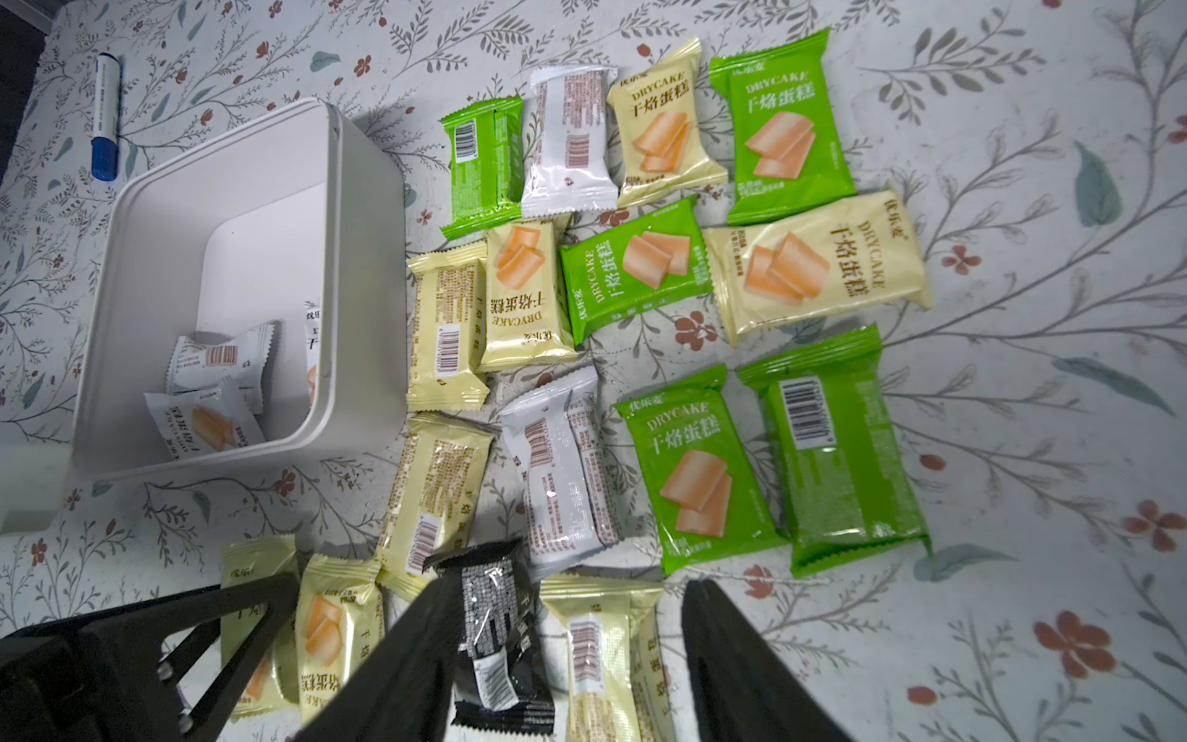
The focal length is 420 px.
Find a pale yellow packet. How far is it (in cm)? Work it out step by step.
Pixel: (834, 258)
Opposite edges: (805, 212), (827, 314)
Size in pixels = √((827 - 805)² + (314 - 212)²) = 104 px
True size ≈ 4.3 cm
Distance from the camera = focal length · true size / size in pixels = 420 · 4.3 / 104 = 17.4 cm
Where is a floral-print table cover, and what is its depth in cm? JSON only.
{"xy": [1011, 109], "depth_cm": 18.2}
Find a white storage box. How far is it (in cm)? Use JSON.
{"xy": [266, 222], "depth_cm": 31.6}
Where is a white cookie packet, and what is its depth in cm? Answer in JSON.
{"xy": [550, 421], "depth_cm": 20.2}
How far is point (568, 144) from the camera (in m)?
0.225
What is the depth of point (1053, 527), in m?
0.150
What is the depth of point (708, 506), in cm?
17.4
